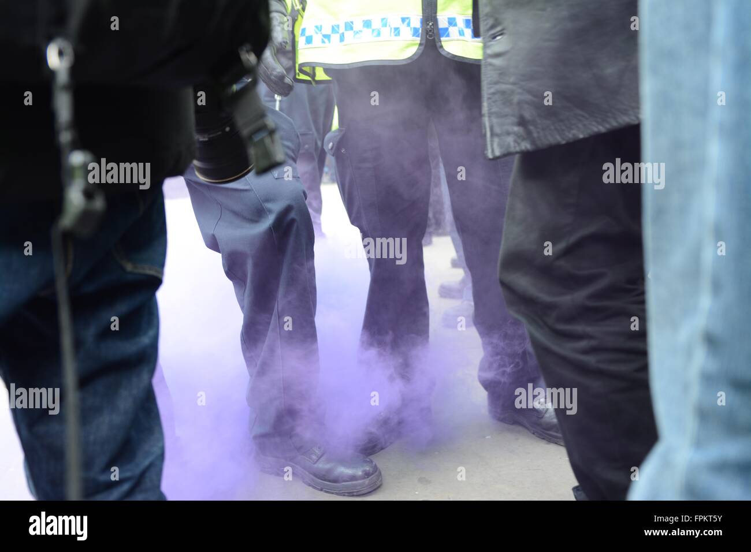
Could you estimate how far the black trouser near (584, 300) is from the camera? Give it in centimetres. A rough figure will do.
165 centimetres.
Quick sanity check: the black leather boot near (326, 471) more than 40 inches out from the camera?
Yes.
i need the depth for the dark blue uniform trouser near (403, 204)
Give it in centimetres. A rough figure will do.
259 centimetres.
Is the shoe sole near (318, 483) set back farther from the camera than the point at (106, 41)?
Yes.
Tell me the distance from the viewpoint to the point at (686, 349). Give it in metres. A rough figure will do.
1.39 metres.
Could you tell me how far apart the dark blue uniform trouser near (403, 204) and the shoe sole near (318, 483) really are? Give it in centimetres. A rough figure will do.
70 centimetres.
